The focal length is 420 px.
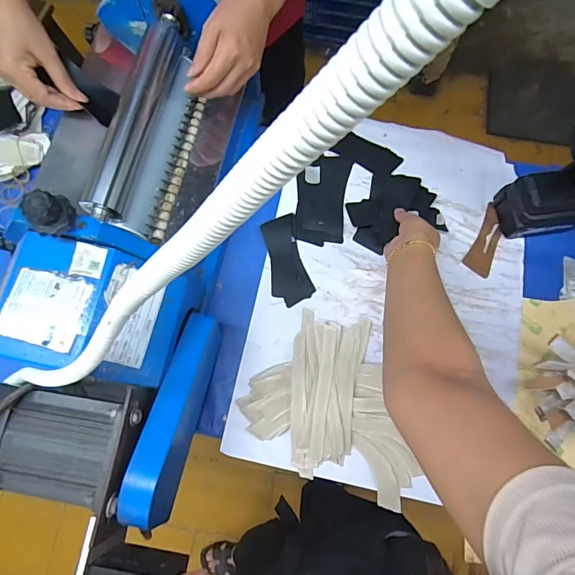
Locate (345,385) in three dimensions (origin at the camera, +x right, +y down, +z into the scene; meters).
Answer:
(0.080, 0.135, 0.581)

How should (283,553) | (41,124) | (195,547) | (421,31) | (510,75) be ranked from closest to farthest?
(421,31) → (283,553) → (41,124) → (195,547) → (510,75)

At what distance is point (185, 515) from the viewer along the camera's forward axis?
1.230m

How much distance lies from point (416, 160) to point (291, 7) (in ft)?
1.120

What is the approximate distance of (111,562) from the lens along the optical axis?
41.1cm

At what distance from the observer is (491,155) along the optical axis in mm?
693

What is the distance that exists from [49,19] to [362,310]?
39.59 inches

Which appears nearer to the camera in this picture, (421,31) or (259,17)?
(421,31)

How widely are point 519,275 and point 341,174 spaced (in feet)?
1.034

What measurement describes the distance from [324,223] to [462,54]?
132.9 cm

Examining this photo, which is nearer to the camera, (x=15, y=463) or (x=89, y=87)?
(x=15, y=463)

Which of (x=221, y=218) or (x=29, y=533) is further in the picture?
(x=29, y=533)

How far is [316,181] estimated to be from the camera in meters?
0.685

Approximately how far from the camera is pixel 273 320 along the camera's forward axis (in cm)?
62.9

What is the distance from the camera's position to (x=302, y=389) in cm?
58.2

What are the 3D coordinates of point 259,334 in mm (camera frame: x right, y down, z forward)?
(-42, 69, 622)

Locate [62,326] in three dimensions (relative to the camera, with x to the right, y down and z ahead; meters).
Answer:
(-0.225, 0.039, 0.419)

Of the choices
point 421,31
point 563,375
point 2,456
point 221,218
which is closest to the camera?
point 421,31

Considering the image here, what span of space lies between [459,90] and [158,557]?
5.725 feet

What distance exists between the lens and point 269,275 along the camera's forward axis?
0.644m

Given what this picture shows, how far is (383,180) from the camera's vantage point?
683mm

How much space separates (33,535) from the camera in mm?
1320

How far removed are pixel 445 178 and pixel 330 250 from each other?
0.224 m
